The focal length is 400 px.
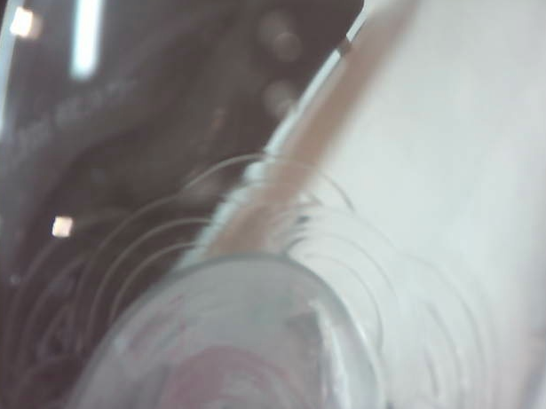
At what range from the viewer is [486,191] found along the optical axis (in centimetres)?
28.6

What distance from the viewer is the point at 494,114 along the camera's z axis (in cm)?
33.0

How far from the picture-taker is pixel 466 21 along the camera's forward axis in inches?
17.72

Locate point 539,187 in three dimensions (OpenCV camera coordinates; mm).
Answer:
(176, -11, 263)

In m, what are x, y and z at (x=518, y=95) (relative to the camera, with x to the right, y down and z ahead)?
(0.201, -0.090, 0.327)

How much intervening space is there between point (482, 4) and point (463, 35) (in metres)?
0.055

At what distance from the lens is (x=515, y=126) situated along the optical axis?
1.009 feet

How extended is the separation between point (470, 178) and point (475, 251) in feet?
0.219

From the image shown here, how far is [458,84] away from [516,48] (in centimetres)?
5.6

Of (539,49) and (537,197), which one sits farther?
(539,49)

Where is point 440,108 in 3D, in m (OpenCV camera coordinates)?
(0.158, -0.091, 0.378)

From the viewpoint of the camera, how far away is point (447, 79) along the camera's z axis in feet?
1.319

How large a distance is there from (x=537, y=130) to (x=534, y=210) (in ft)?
0.243

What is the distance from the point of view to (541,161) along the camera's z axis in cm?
27.5

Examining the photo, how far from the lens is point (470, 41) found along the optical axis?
0.421 meters

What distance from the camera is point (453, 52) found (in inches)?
16.79

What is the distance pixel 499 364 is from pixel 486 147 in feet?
0.556

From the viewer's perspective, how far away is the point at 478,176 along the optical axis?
0.981ft

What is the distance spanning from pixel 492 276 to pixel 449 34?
32.4 centimetres
